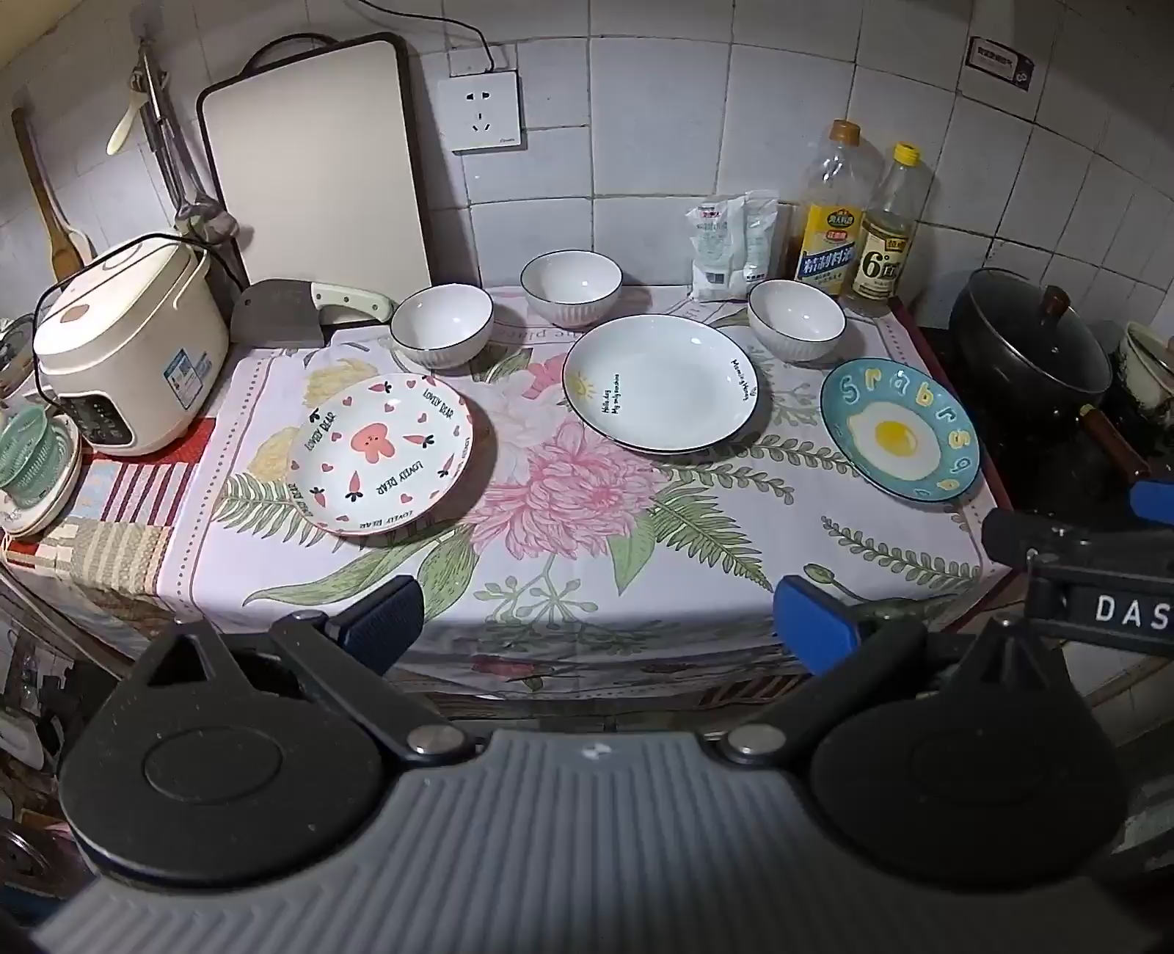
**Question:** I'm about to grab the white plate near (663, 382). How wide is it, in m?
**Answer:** around 0.22 m

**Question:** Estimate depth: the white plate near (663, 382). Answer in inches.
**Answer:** around 23 in

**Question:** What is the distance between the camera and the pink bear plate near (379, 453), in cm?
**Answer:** around 53 cm

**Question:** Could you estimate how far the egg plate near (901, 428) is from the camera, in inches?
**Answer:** around 21 in

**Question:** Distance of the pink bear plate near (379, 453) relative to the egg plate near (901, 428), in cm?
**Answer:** around 56 cm

